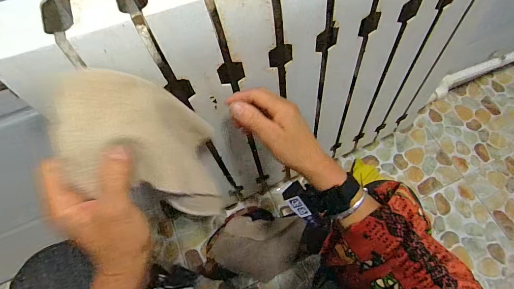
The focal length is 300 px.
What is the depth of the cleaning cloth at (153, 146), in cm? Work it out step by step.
Opposite edges: (49, 136), (212, 136)
Real size ≈ 17.8 cm
Apparent size = 212 − 49 = 163 px
Distance from the camera = focal length × real size ÷ apparent size = 300 × 17.8 ÷ 163 = 32.8 cm
